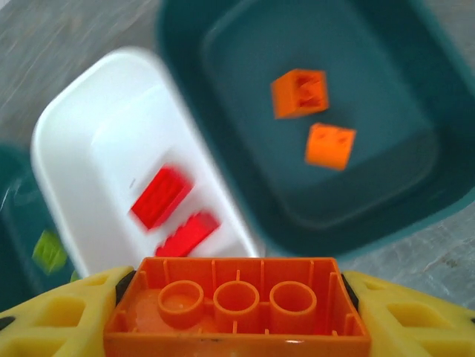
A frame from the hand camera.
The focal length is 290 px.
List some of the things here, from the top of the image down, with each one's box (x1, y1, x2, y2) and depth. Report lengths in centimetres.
dark teal bin: [157, 0, 475, 257]; 23.1 cm
white plastic bin: [31, 48, 263, 277]; 32.6 cm
dark teal bin: [0, 146, 73, 312]; 37.1 cm
red toy brick: [131, 166, 192, 230]; 28.0 cm
red toy brick: [155, 211, 220, 257]; 26.0 cm

